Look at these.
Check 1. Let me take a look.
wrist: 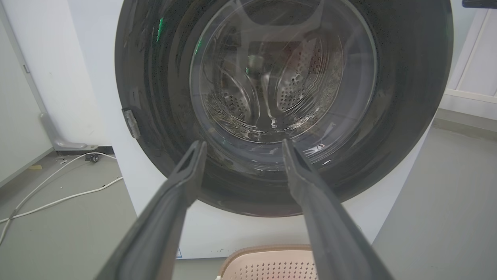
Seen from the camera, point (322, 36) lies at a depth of 31 cm.
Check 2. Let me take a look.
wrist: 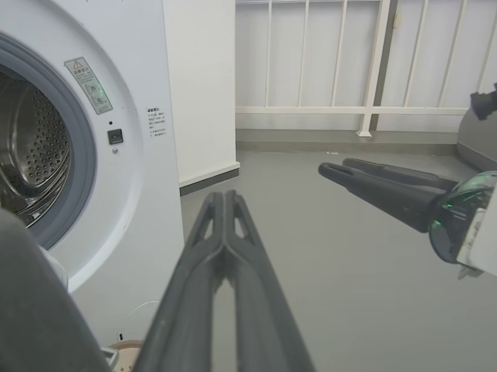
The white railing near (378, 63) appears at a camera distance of 150 cm.
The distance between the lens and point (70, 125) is 42 cm.
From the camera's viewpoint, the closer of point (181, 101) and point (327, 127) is point (181, 101).
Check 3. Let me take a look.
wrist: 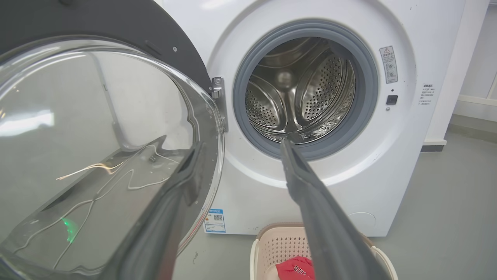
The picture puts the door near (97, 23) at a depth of 21 cm.
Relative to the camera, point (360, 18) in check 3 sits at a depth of 38 cm.
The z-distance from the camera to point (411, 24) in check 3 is 37 cm.
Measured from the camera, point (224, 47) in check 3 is 44 cm away.
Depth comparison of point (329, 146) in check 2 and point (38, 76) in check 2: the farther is point (329, 146) in check 2.
